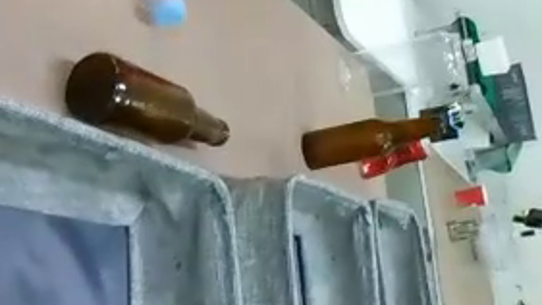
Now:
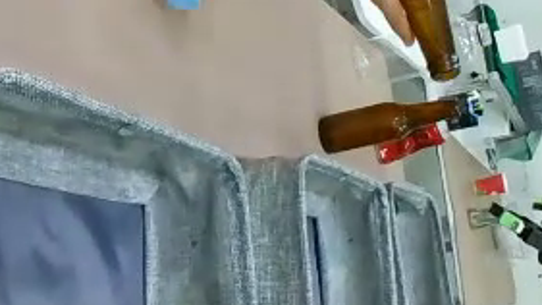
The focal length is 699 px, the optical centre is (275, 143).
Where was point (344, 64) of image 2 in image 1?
[327, 79]
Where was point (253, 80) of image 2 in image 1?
[238, 96]
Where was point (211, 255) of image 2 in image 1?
[197, 278]
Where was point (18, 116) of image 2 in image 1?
[2, 140]
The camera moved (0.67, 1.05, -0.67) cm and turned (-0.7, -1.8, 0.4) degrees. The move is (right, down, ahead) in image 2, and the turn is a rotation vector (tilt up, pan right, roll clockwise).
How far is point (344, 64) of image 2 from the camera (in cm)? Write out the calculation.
Same point in image 1: (327, 79)
Lens distortion: small
Corrected for the turn = (327, 79) rotated by (0.7, 1.8, -0.4) degrees = (349, 70)
Parallax in y = 70 - 64 = 6 px, too small to triangulate
Estimated depth ≈ 109.9 cm
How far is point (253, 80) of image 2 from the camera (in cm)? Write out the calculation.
Same point in image 1: (238, 96)
Lens distortion: small
Corrected for the turn = (238, 96) rotated by (0.7, 1.8, -0.4) degrees = (260, 88)
Parallax in y = 88 - 80 = 8 px, too small to triangulate
Estimated depth ≈ 79.3 cm
